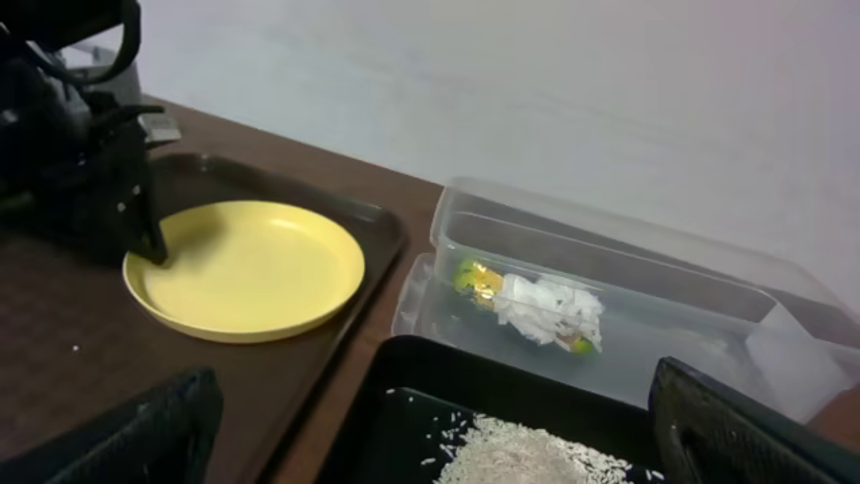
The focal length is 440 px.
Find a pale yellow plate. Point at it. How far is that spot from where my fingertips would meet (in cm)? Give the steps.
Where the fingertips would meet: pixel (424, 400), depth ~ 9.5 cm
Pale yellow plate: pixel (261, 273), depth ~ 37.4 cm
Forward = object depth - fingertip depth = 37.4 - 9.5 = 27.9 cm
Right of the fingertips ~ -14.1 cm
Down from the fingertips ~ -0.6 cm
Distance = sqrt(forward**2 + right**2 + down**2) = sqrt(27.9**2 + (-14.1)**2 + (-0.6)**2) = 31.3 cm
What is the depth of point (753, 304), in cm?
39.2
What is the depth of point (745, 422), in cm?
6.5
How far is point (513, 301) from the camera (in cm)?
35.2
